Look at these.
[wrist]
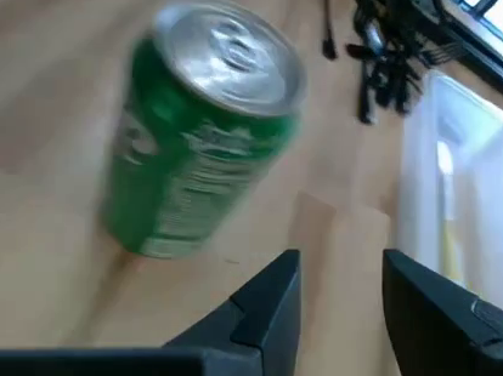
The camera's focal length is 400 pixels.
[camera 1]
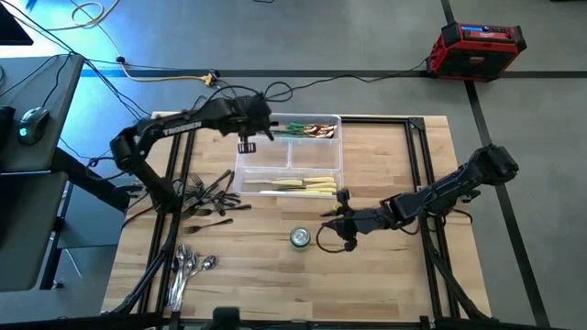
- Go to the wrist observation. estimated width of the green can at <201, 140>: 5.7 centimetres
